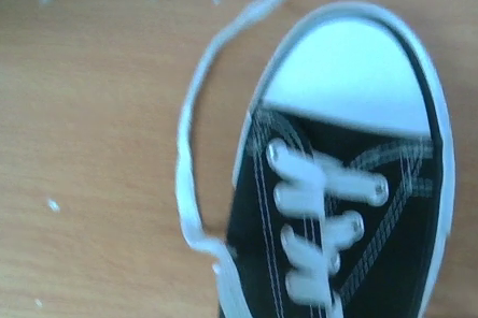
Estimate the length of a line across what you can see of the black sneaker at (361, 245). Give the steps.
Real size ~ 8.7 cm
Edge pixels: (229, 224), (442, 258)
Size in pixels = sqrt((442 - 229)**2 + (258 - 224)**2) = 216 px
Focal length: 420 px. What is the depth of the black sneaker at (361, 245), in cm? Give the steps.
Distance = focal length * real size / size in pixels = 420 * 8.7 / 216 = 16.9 cm
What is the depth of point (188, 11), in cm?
22.2
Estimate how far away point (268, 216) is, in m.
0.165
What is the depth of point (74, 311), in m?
0.209
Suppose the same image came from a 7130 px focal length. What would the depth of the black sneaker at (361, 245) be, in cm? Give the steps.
Distance = focal length * real size / size in pixels = 7130 * 8.7 / 216 = 287.2 cm
